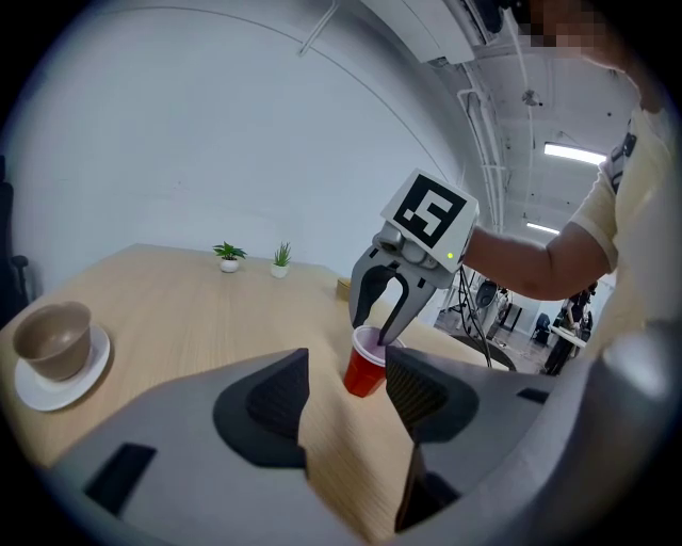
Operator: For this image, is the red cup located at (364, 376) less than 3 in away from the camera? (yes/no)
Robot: No.
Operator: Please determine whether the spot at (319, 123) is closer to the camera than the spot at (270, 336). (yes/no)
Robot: No.
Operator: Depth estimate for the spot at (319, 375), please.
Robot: 8.1 in.
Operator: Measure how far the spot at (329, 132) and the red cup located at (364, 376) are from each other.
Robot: 45.2 in.
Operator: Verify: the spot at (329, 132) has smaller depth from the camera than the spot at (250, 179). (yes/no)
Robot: No.
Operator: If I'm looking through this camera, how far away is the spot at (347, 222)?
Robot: 41.5 in.
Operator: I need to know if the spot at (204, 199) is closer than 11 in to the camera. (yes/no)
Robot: No.
